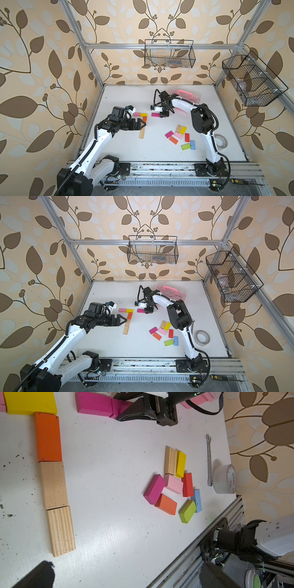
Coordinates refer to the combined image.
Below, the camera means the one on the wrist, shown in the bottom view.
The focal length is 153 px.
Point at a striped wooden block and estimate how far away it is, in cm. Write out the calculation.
Position in the image: (61, 531)
Edge pixels: (58, 508), (64, 553)
Span in pixels = √((64 - 58)² + (553 - 508)²) = 45 px
Actual span ≈ 5.9 cm
Distance from the camera = focal length × actual span / span in pixels = 153 × 5.9 / 45 = 20.1 cm
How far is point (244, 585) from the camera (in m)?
0.62
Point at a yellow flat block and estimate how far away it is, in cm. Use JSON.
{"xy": [29, 401], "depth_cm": 19.5}
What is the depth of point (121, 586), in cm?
27.7
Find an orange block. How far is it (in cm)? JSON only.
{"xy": [48, 438], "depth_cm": 20.5}
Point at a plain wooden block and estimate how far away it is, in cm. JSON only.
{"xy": [53, 484], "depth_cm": 20.6}
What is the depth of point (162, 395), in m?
0.23
